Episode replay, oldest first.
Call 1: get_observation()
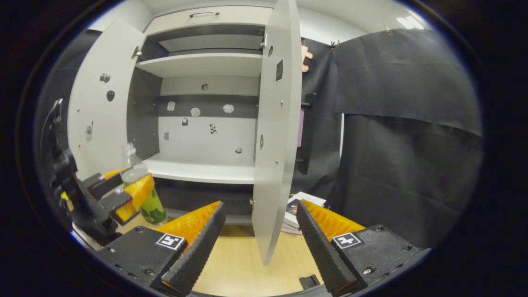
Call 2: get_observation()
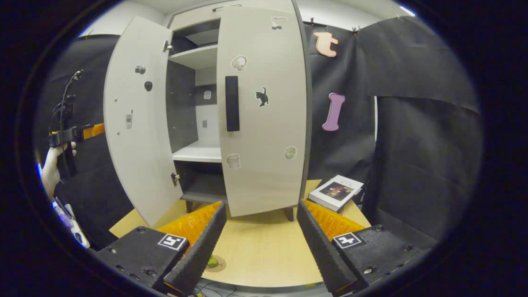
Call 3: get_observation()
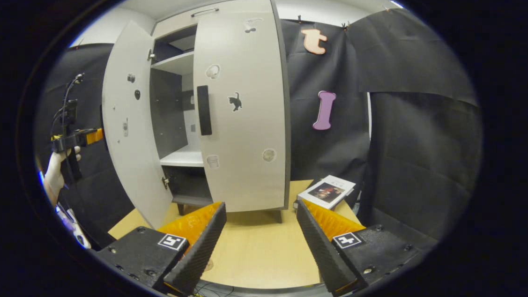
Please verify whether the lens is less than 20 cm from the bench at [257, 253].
No.
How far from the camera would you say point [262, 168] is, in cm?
The picture puts point [262, 168] at a depth of 44.3 cm.
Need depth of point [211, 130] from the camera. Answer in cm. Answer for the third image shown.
Seen from the camera, point [211, 130] lies at a depth of 35.7 cm.
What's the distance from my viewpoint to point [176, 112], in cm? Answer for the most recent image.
Looking through the camera, point [176, 112] is about 62.1 cm away.
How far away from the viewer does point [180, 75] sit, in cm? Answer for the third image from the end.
The z-distance from the camera to point [180, 75] is 55.8 cm.
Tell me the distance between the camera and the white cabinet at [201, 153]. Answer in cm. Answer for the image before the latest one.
The picture puts the white cabinet at [201, 153] at a depth of 53.1 cm.
